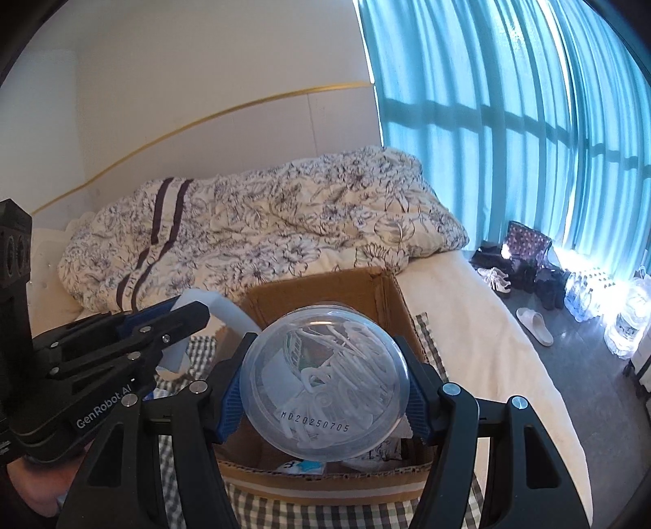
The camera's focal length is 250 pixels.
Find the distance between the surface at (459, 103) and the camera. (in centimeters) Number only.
100.7
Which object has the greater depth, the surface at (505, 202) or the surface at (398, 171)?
surface at (505, 202)
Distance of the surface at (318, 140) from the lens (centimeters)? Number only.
112.2
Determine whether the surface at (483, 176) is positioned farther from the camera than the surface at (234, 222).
yes
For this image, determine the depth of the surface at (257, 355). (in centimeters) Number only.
9.4
